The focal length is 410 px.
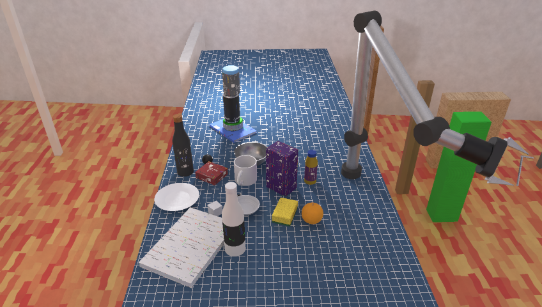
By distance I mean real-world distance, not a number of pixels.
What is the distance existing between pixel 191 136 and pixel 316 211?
0.708 m

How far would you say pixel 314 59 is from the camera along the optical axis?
2.431 m

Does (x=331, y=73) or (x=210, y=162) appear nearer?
(x=210, y=162)

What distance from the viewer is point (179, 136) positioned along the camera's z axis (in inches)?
54.57

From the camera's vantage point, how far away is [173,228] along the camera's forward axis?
1223 mm

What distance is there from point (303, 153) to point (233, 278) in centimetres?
64.2

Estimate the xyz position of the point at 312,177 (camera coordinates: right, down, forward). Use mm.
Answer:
(143, 83, 1412)

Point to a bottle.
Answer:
(181,148)

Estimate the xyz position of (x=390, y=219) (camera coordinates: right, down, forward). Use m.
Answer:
(0.376, 0.208, 1.281)

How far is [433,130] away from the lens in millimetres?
912

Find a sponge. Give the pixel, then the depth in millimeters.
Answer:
(284, 212), 1265 millimeters

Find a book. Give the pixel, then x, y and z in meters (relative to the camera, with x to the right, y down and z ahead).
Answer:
(186, 247), at (-0.239, 0.268, 1.159)

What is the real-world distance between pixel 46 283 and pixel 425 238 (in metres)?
2.178

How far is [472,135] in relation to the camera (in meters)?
0.925

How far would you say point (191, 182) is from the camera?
1.440 m

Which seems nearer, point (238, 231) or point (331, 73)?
point (238, 231)

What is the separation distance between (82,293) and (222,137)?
48.06 inches

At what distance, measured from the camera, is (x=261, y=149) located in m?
1.566

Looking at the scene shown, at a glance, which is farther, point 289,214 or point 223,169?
point 223,169

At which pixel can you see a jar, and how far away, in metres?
[231,80], 1.589 metres

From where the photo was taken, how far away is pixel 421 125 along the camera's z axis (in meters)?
0.928
